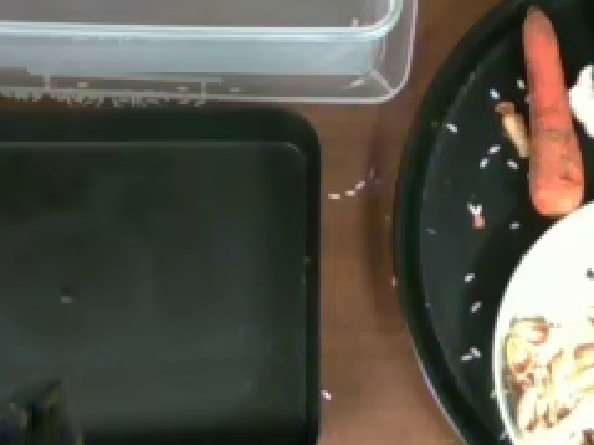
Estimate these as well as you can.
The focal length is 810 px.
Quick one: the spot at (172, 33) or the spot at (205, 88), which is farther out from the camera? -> The spot at (205, 88)
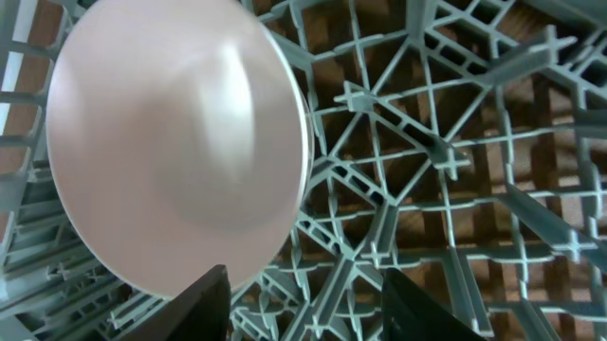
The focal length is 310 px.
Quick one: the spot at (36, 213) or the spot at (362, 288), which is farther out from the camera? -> The spot at (36, 213)
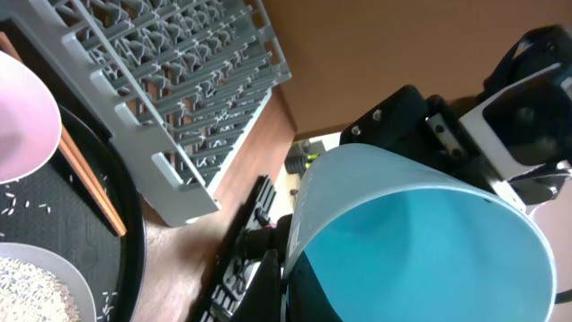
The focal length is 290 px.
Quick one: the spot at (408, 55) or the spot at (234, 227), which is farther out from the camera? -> The spot at (408, 55)
